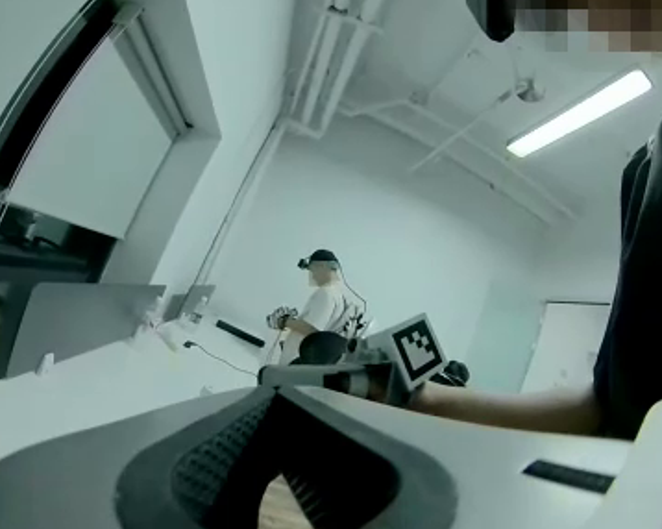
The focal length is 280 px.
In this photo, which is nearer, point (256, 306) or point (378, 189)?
point (256, 306)

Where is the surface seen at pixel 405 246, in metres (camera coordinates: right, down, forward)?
(0.772, -0.177, 2.917)

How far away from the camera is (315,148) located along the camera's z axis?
2.727 meters

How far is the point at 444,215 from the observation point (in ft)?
10.063

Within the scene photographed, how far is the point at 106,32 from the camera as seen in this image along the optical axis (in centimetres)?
46.1

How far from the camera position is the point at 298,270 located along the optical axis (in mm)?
2614

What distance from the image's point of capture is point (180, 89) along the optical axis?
87.2 centimetres

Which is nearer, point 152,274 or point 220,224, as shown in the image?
point 152,274

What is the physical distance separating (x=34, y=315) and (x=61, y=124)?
507 millimetres

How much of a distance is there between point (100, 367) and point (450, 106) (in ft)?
11.090

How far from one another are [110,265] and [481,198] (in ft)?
11.967

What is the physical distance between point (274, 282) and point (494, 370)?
2.790 metres

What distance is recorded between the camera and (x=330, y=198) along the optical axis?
273.3 cm

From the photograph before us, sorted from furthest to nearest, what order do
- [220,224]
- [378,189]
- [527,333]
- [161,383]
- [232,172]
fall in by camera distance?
[527,333] > [378,189] > [220,224] > [232,172] > [161,383]

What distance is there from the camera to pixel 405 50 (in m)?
2.159

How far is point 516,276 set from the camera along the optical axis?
3313mm

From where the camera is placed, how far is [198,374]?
1.007 m

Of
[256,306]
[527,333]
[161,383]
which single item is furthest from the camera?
[527,333]

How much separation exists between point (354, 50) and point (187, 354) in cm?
201.3

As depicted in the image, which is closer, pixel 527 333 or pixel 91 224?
pixel 91 224

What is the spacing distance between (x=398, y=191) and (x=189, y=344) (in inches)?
98.80

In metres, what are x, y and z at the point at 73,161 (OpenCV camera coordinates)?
(-0.736, -0.305, 0.572)

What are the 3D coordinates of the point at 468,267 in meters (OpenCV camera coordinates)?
(1.550, 0.036, 3.117)
